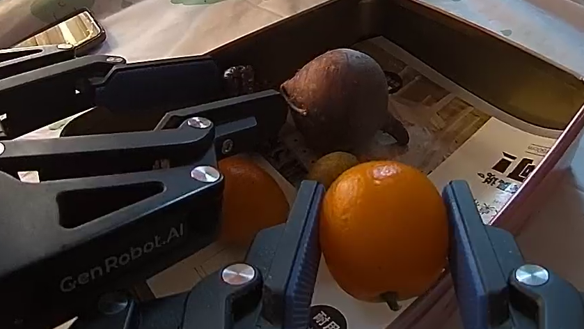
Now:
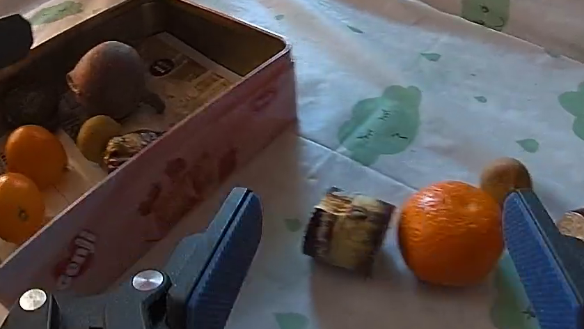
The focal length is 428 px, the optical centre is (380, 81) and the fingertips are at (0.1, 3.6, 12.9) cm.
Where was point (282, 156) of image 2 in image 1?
[566, 215]
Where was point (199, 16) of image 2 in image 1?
[444, 25]
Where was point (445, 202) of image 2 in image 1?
out of view
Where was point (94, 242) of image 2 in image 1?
out of view
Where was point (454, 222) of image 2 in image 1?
out of view
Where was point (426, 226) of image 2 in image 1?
out of view
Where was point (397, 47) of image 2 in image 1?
out of view
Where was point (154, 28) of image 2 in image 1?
[369, 30]
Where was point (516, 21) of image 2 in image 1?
out of view
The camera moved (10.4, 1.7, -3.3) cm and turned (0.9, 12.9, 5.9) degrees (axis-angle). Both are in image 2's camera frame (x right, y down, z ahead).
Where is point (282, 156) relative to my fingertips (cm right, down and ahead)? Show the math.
In image 1: (566, 215)
Lens distortion: too large to triangulate
Depth by eye: about 22.5 cm
Right of the camera: about -5.3 cm
Down from the camera: about 4.1 cm
Offset = (right, down, depth) - fingertips = (-5.3, 4.1, 22.5) - (0.1, 3.6, 12.9) = (-5.4, 0.5, 9.6) cm
Between the fingers? no
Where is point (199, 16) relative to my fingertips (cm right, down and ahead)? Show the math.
In image 1: (444, 25)
Lens distortion: too large to triangulate
Depth by eye: about 26.9 cm
Right of the camera: about -12.2 cm
Down from the camera: about -4.4 cm
Offset = (right, down, depth) - fingertips = (-12.2, -4.4, 26.9) - (0.1, 3.6, 12.9) = (-12.3, -8.0, 14.0) cm
Between the fingers? no
